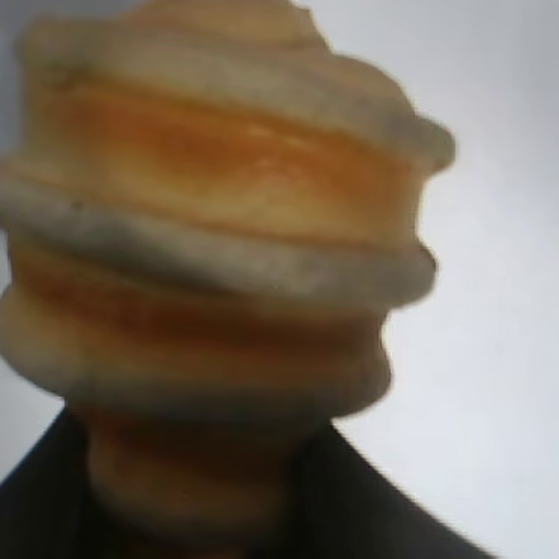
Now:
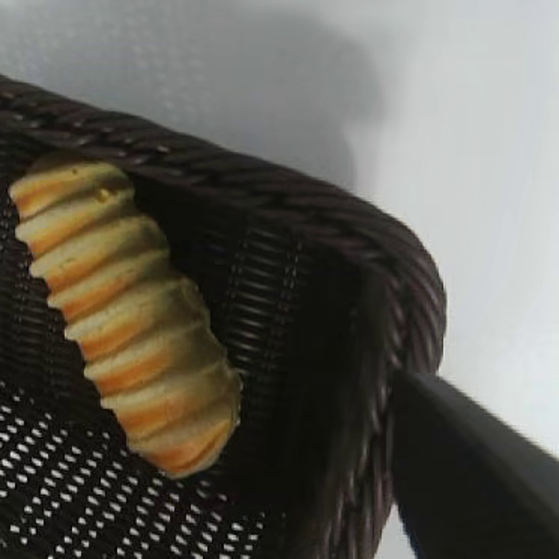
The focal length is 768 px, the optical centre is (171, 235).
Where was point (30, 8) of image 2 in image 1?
out of view
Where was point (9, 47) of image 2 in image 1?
out of view
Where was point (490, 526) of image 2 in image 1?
on the gripper
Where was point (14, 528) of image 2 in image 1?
out of view
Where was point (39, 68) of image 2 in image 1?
out of view
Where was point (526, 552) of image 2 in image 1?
on the gripper
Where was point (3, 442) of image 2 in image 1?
out of view
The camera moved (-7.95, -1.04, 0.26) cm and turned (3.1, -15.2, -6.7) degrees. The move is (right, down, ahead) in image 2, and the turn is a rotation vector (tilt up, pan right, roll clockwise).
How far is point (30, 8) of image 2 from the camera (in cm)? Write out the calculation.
Match in image 1: out of view, so can't triangulate
Estimated depth ≈ 39.1 cm
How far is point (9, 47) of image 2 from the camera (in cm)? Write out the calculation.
Match in image 1: out of view, so can't triangulate
Estimated depth ≈ 39.7 cm
